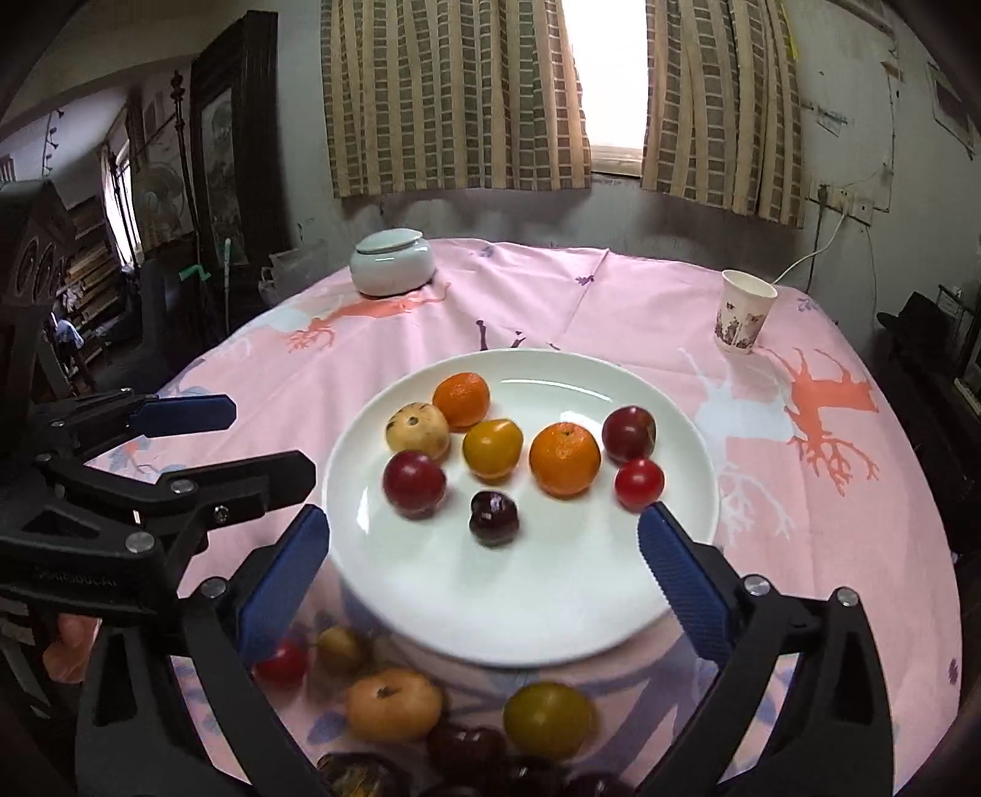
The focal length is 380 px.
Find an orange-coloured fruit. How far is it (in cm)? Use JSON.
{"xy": [563, 458], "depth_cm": 22.3}
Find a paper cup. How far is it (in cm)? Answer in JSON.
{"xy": [747, 297], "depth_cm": 32.0}
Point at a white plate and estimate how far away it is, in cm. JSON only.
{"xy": [563, 593], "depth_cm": 18.5}
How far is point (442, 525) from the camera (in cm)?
22.7
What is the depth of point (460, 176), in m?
0.969
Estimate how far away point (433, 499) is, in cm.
21.7
